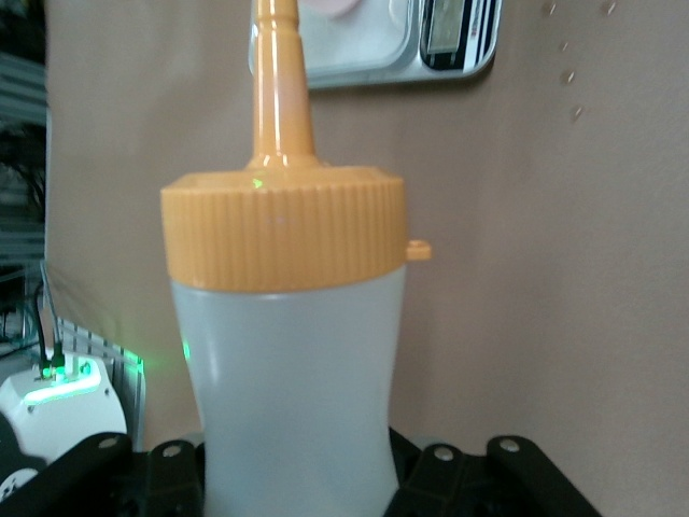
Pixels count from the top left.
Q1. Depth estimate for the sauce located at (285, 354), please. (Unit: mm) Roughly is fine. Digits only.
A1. 75

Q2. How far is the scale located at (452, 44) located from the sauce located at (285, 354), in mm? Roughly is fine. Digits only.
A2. 270

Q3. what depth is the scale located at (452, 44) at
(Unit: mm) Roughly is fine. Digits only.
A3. 276

